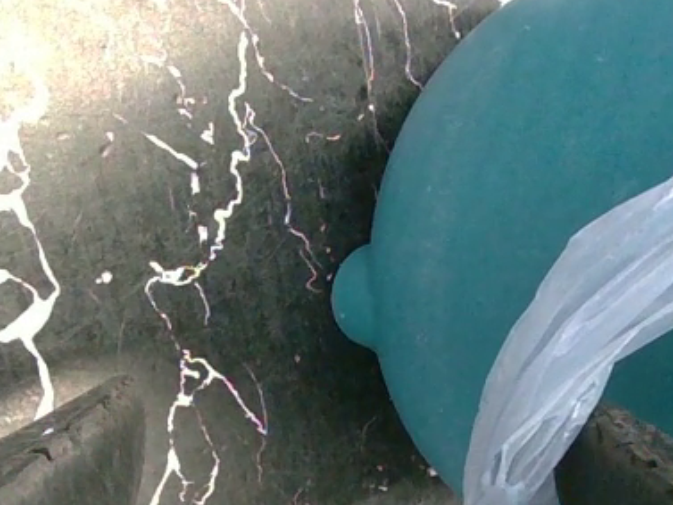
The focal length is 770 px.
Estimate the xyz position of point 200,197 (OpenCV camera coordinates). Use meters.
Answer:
(-0.040, -0.016, 0.234)

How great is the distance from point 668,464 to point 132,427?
0.095 meters

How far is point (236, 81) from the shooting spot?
23.8cm

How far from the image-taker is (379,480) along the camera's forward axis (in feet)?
0.927

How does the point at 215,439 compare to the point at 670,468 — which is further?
the point at 215,439

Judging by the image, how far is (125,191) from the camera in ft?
0.727

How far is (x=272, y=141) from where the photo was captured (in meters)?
0.247

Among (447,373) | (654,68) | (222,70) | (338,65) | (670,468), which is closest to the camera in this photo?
(670,468)

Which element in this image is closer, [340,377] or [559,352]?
[559,352]

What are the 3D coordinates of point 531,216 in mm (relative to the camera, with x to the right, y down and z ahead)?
(39, -7, 153)

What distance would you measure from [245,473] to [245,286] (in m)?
0.062

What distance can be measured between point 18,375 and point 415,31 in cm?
17.2

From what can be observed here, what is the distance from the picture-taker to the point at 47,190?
0.688 feet

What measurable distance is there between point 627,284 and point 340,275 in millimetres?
155

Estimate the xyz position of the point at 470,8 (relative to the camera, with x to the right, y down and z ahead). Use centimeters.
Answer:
(4.9, -8.9, 28.8)

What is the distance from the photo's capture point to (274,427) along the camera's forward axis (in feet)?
0.838

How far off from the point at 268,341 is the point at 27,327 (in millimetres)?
75

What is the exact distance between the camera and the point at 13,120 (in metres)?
0.204

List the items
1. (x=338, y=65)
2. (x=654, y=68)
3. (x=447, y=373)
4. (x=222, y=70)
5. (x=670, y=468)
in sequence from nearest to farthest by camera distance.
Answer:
(x=670, y=468) → (x=654, y=68) → (x=447, y=373) → (x=222, y=70) → (x=338, y=65)

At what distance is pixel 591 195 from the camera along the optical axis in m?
0.141

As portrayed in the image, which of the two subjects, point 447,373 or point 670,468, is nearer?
point 670,468

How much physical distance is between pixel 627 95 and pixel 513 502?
0.076m

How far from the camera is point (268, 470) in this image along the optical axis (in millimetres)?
256
